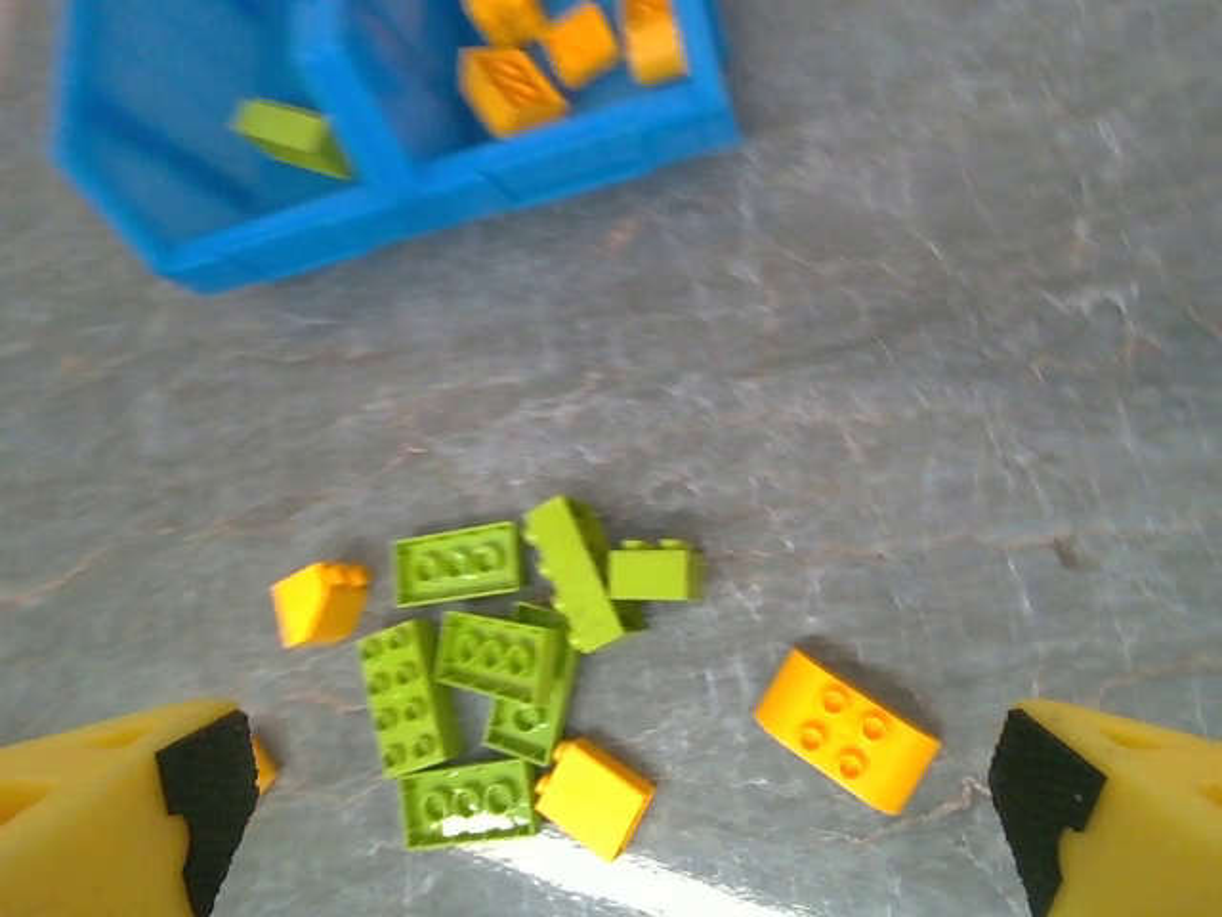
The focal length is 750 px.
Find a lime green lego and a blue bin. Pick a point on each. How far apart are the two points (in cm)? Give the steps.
Lime green lego: at (417, 734), depth ≈ 33.0 cm
Blue bin: at (155, 71), depth ≈ 39.4 cm
Offset across the image ≈ 36.4 cm
Depth offset = 39.4 - 33.0 = 6.4 cm
Straight-line distance = √(offset across the image² + depth offset²) = √(36.4² + 6.4²) = 37.0 cm
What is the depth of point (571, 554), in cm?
30.7
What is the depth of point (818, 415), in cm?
31.6
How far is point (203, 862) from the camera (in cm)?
8.4
